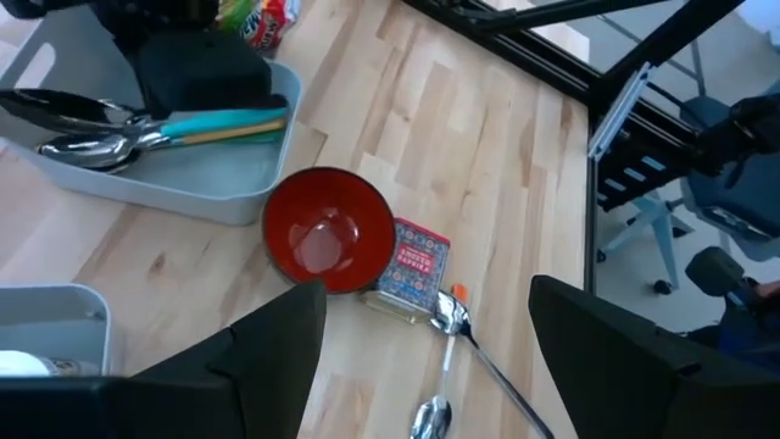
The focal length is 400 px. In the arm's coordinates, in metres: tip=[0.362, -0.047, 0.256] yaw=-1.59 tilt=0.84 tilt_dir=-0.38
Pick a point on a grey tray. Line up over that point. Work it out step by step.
Grey tray: pixel (244, 183)
Where the gripper would land: (291, 365)
Offset right in the image ≈ -0.062 m
Offset up in the image ≈ 0.166 m
Image right, in the arm's axes = (cos(yaw), sin(yaw)) = (cos(-1.59), sin(-1.59)) = (-0.019, -1.000)
Image up, in the arm's axes = (-sin(yaw), cos(yaw)) = (1.000, -0.019)
Move = offset right · image right + offset up · image up = -0.062 · (-0.019, -1.000) + 0.166 · (1.000, -0.019) = (0.167, 0.059) m
Goal = tip + move = (0.362, -0.047) + (0.167, 0.059) = (0.529, 0.012) m
Distance to move = √(0.167² + 0.059²) = 0.177 m
Lined up before the move (within 0.02 m)? 0.177 ≥ 0.02, so no
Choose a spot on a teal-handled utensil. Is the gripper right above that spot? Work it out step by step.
Teal-handled utensil: pixel (232, 122)
Where the gripper would land: (291, 365)
Offset right in the image ≈ -0.081 m
Offset up in the image ≈ 0.209 m
Image right, in the arm's axes = (cos(yaw), sin(yaw)) = (cos(-1.59), sin(-1.59)) = (-0.019, -1.000)
Image up, in the arm's axes = (-sin(yaw), cos(yaw)) = (1.000, -0.019)
Move = offset right · image right + offset up · image up = -0.081 · (-0.019, -1.000) + 0.209 · (1.000, -0.019) = (0.211, 0.077) m
Goal = tip + move = (0.362, -0.047) + (0.211, 0.077) = (0.573, 0.030) m
Distance to move = √(0.211² + 0.077²) = 0.225 m
Lined up (within 0.02 m)? 0.225 ≥ 0.02, so no
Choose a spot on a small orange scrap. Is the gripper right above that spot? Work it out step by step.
Small orange scrap: pixel (460, 293)
Where the gripper would land: (291, 365)
Offset right in the image ≈ 0.170 m
Offset up in the image ≈ 0.078 m
Image right, in the arm's axes = (cos(yaw), sin(yaw)) = (cos(-1.59), sin(-1.59)) = (-0.019, -1.000)
Image up, in the arm's axes = (-sin(yaw), cos(yaw)) = (1.000, -0.019)
Move = offset right · image right + offset up · image up = 0.170 · (-0.019, -1.000) + 0.078 · (1.000, -0.019) = (0.075, -0.171) m
Goal = tip + move = (0.362, -0.047) + (0.075, -0.171) = (0.437, -0.218) m
Distance to move = √(0.075² + (-0.171)²) = 0.187 m
Lined up (within 0.02 m)? 0.187 ≥ 0.02, so no
